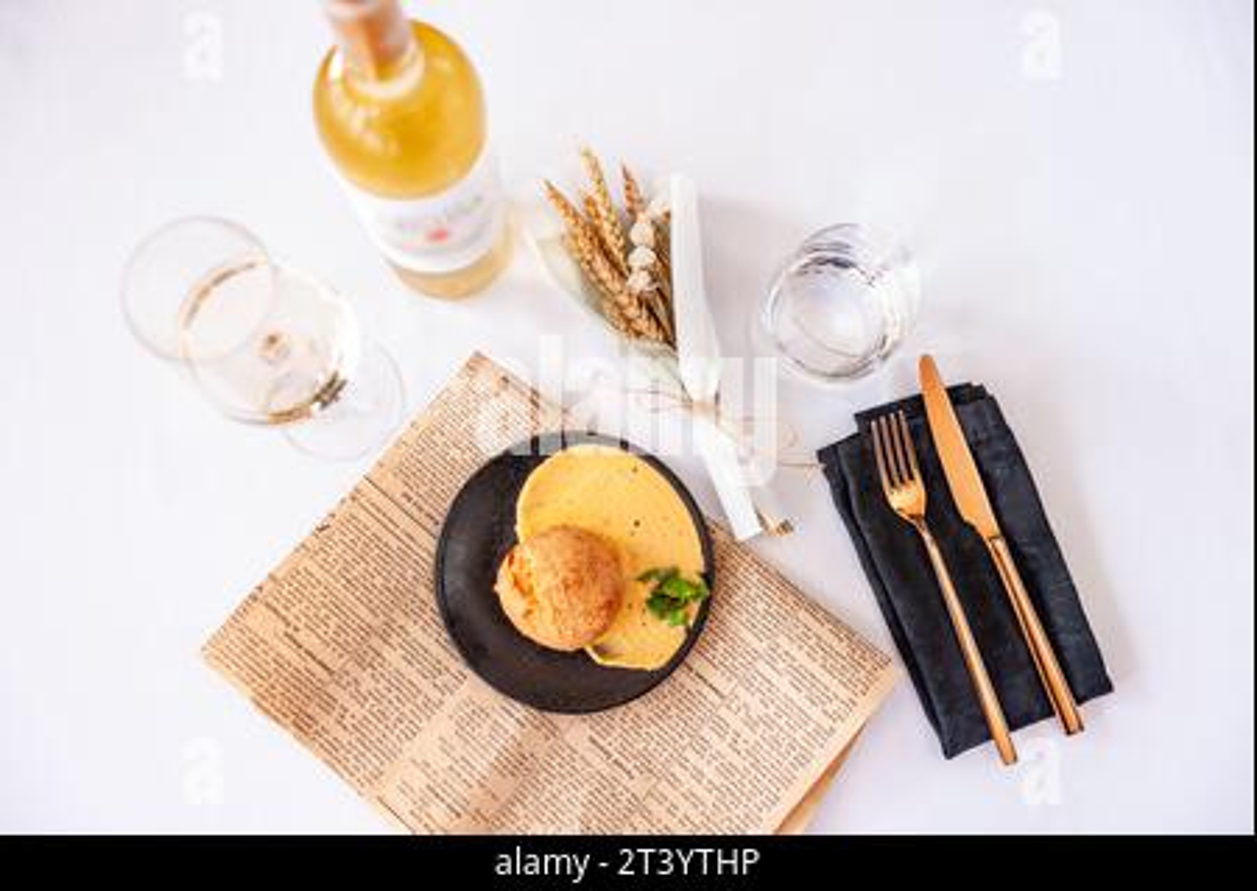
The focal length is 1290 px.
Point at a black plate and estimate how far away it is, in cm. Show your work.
Position in the image: (484, 613)
Opposite edges: (481, 467), (582, 710)
Apparent size = √((582 - 481)² + (710 - 467)²) = 263 px
True size ≈ 14.5 cm
Depth = focal length × true size / apparent size = 1290 × 14.5 / 263 = 71.1 cm
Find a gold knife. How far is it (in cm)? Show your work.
Position in the image: (993, 537)
Opposite edges: (923, 356), (1074, 733)
Apparent size = √((1074 - 923)² + (733 - 356)²) = 406 px
True size ≈ 22.1 cm
Depth = focal length × true size / apparent size = 1290 × 22.1 / 406 = 70.2 cm
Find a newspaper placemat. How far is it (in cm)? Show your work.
Position in the image: (495, 747)
Opposite edges: (250, 596), (842, 752)
Apparent size = √((842 - 250)² + (752 - 596)²) = 612 px
True size ≈ 34.3 cm
Depth = focal length × true size / apparent size = 1290 × 34.3 / 612 = 72.3 cm
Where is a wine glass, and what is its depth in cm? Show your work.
Position in the image: (261, 339)
Opposite edges: (138, 247), (392, 431)
Apparent size = √((392 - 138)² + (431 - 247)²) = 314 px
True size ≈ 16.1 cm
Depth = focal length × true size / apparent size = 1290 × 16.1 / 314 = 66.1 cm
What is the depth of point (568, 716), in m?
0.725
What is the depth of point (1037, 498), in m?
0.710
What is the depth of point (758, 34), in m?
0.747
